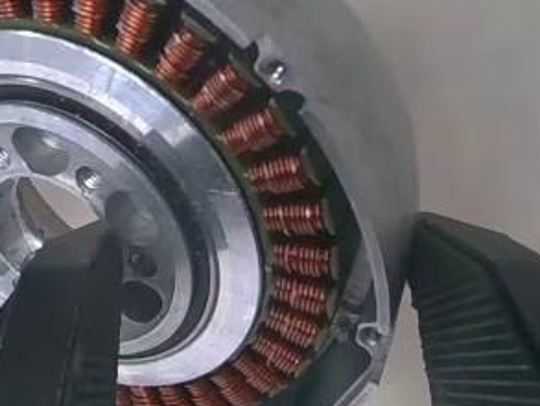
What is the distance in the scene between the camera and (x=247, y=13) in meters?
0.075

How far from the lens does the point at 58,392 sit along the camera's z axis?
0.204 feet

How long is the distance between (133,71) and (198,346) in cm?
4.2

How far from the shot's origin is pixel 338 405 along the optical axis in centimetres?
10.1

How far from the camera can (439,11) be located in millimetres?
130

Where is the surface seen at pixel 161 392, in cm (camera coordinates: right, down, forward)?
(-1.7, 3.0, 11.4)

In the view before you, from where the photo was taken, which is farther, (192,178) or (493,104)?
(493,104)

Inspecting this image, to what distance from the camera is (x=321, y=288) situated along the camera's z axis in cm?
9.3

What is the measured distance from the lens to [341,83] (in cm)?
8.3

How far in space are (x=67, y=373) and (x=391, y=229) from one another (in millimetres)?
43

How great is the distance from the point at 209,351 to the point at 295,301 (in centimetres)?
1.7

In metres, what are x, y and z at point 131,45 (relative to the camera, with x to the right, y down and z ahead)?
(-0.016, -0.018, 0.082)

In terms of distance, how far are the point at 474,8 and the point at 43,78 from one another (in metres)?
0.076

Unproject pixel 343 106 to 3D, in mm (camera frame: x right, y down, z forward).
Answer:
(8, -11, 82)

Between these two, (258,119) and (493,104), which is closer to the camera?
(258,119)

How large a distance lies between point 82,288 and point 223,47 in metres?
0.031

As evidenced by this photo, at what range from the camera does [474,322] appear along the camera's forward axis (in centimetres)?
8.2

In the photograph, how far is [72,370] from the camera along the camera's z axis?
2.64 inches

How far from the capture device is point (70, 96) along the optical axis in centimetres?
8.8

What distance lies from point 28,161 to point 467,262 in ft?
0.190
